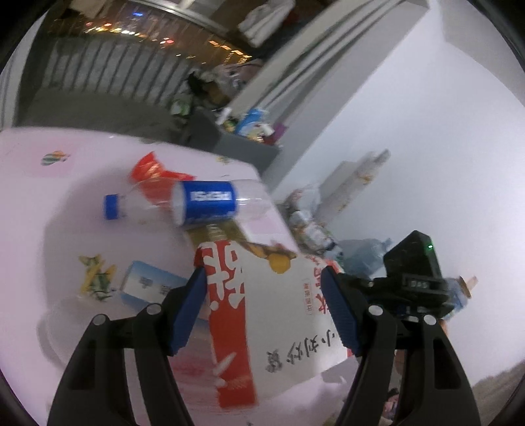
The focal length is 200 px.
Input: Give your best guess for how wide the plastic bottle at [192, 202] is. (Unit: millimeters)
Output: 56 mm.
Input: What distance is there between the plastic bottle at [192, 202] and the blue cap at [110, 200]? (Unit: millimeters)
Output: 105 mm.
